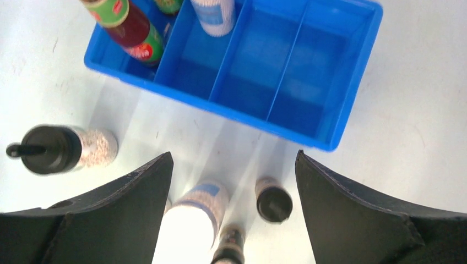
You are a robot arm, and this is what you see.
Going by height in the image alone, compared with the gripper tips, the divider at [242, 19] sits higher.
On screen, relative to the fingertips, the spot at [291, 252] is lower.
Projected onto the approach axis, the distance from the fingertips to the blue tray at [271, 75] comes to 0.226 meters.
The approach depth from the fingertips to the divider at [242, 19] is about 0.268 meters.
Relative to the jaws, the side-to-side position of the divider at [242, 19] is 0.013 meters right.
